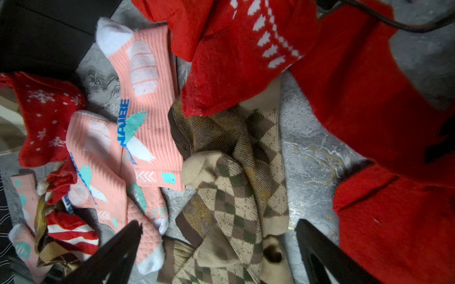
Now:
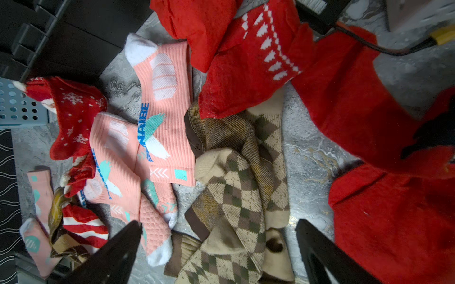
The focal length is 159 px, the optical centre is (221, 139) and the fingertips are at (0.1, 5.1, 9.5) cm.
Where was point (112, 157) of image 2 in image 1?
[92, 161]
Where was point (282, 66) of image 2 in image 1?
[278, 50]
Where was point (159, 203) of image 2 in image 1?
[148, 208]
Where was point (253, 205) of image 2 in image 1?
[248, 213]
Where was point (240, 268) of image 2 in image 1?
[235, 277]
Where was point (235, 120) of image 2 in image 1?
[225, 117]
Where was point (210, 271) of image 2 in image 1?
[204, 280]
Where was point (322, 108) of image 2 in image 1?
[327, 99]
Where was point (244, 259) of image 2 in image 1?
[240, 268]
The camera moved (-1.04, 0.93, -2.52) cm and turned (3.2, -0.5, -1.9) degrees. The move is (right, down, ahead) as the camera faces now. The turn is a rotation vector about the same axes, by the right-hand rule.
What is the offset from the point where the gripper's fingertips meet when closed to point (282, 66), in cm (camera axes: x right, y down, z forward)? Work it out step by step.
In image 1: (278, 50)
Lens distortion: small
Without the rotation = (278, 50) rotated by (-3.2, 0.5, 1.9) degrees = (281, 63)
Disparity in y = 63 − 66 = -3 px, too small to triangulate
Depth by eye ≈ 15.8 cm
Right of the camera ≈ 6.0 cm
Down from the camera ≈ -6.8 cm
Offset = (right, down, depth) − fingertips = (6.0, -6.8, 15.8) − (0.1, 5.1, 9.5) = (5.9, -11.9, 6.3) cm
Is that point where the fingertips would close? no
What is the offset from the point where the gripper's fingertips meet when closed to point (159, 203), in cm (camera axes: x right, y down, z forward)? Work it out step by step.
In image 1: (148, 208)
Lens distortion: small
Without the rotation = (148, 208) rotated by (-3.2, 0.5, 1.9) degrees = (145, 216)
Disparity in x = 145 − 159 = -14 px
Pixels from centre = 145 − 221 = -76 px
Depth = (focal length × move right − pixels from centre × move ahead) ÷ disparity = (159 × (-1.04) − (-76) × (-2.52)) ÷ (-14) = (-165.36 − 191.52) ÷ (-14) = -356.88 ÷ (-14) = 25.5 cm
Right of the camera ≈ -9.8 cm
Down from the camera ≈ 9.5 cm
Offset = (right, down, depth) − fingertips = (-9.8, 9.5, 25.5) − (0.1, 5.1, 9.5) = (-9.9, 4.4, 16.0) cm
Is that point where the fingertips would close? no
